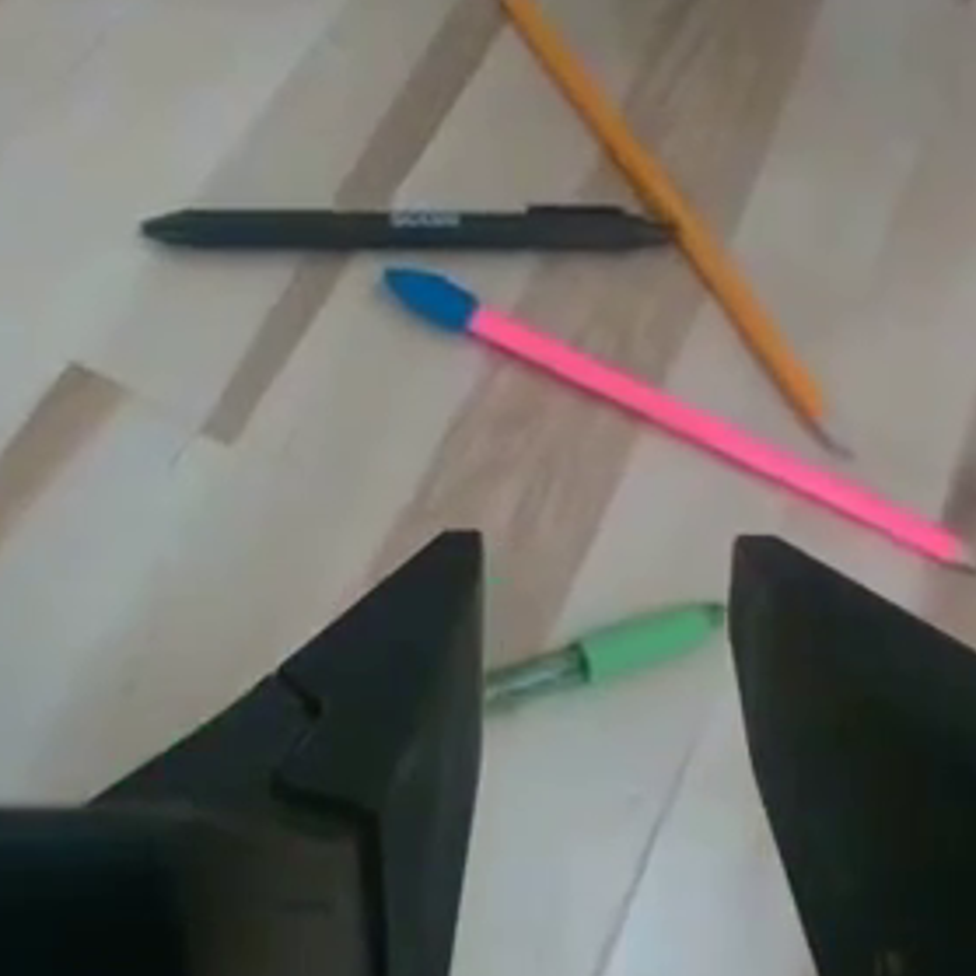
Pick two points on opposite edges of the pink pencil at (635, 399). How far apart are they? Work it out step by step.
True size: about 17.9 cm
Opposite edges: (383, 273), (971, 567)
Size in the image = sqrt((971 - 383)^2 + (567 - 273)^2) = 657 px
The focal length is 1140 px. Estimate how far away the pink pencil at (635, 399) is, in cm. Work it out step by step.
Distance from the camera = focal length * true size / size in the image = 1140 * 17.9 / 657 = 31.1 cm
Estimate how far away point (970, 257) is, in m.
0.356
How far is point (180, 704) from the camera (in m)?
0.252
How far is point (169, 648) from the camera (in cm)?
25.6
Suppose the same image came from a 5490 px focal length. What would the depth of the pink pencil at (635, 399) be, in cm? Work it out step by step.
Distance from the camera = focal length * true size / size in the image = 5490 * 17.9 / 657 = 149.6 cm
